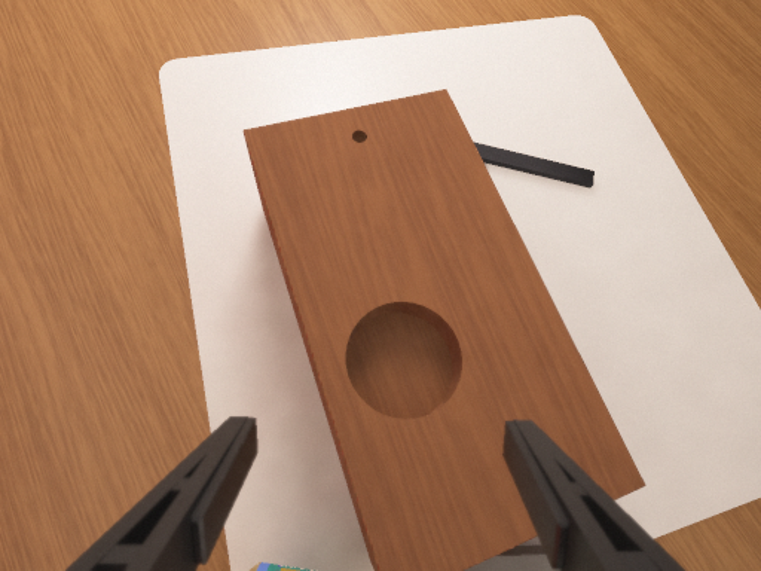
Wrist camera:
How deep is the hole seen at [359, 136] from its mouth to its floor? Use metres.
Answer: 0.004
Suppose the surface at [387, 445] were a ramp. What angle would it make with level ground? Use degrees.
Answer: 0
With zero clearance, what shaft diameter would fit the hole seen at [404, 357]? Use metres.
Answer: 0.049
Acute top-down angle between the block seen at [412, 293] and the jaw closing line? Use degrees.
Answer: 70
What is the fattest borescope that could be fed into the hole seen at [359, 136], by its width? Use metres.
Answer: 0.008
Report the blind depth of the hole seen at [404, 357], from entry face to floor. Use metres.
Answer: 0.016
